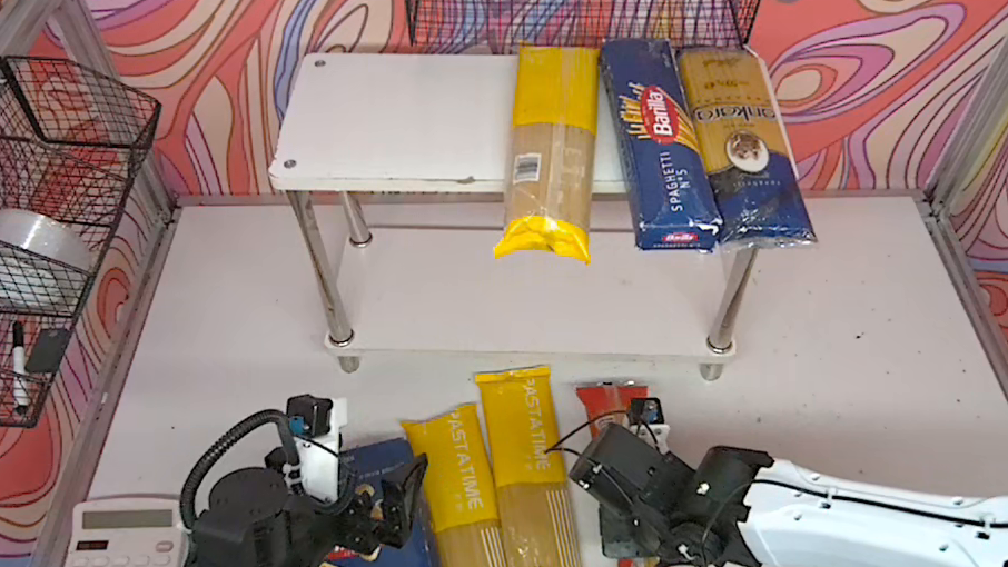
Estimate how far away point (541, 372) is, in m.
1.036
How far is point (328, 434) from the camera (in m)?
0.694
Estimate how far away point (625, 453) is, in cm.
66.4
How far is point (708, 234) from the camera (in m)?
0.685
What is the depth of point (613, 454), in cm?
66.0
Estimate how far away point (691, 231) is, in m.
0.687
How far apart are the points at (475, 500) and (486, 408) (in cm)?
12.7
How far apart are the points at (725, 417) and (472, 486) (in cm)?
32.8
